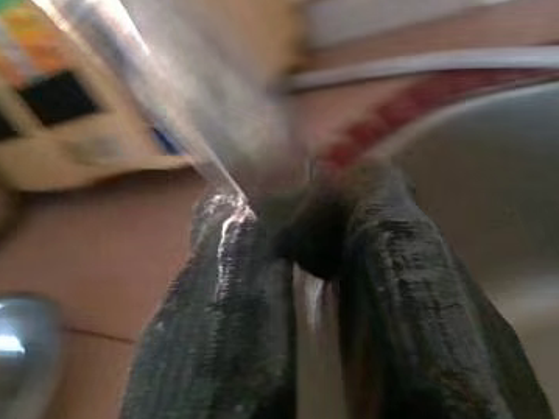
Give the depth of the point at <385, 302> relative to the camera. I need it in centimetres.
6.6 cm

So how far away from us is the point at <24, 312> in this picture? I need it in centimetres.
28.4 cm

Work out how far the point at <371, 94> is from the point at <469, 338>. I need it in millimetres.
313 mm

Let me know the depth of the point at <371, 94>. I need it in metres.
0.362 m

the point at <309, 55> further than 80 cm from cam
no

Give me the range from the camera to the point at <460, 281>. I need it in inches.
2.7 in

